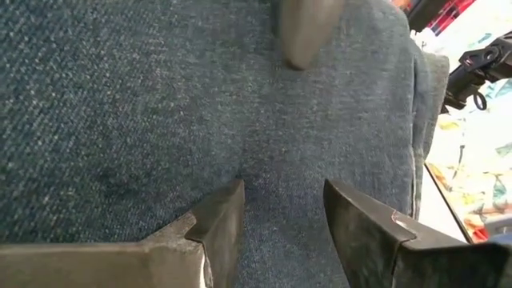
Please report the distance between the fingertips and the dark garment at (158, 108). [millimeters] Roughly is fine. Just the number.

59

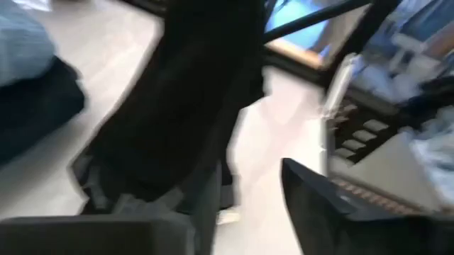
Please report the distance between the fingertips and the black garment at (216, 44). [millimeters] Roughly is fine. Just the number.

79

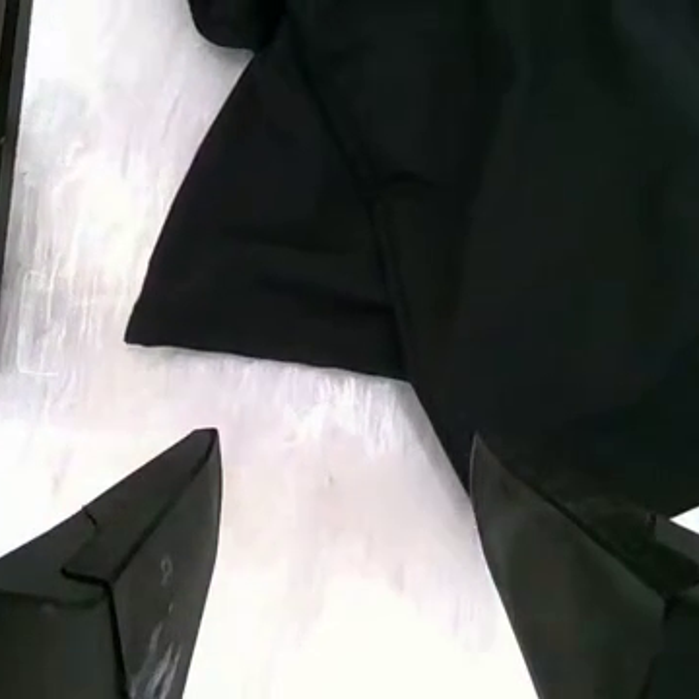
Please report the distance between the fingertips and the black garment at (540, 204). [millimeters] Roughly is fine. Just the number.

142

